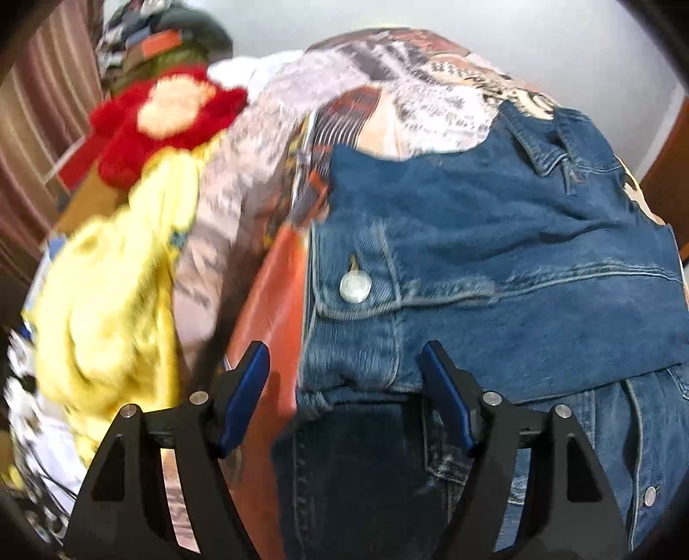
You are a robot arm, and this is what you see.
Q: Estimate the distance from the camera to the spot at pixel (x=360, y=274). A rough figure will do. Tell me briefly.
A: 16cm.
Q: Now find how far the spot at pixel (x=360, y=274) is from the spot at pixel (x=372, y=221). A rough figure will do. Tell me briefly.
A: Just about 4cm.
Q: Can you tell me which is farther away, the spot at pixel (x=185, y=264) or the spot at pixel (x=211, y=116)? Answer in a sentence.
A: My answer is the spot at pixel (x=211, y=116).
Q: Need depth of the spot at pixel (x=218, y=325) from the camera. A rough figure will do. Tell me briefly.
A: Somewhere near 17cm.
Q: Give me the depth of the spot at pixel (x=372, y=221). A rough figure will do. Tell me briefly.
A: Estimated at 17cm.
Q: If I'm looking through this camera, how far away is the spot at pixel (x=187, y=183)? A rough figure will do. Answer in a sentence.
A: That's 19cm.
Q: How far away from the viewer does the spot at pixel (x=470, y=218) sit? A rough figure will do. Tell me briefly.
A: Depth: 18cm.
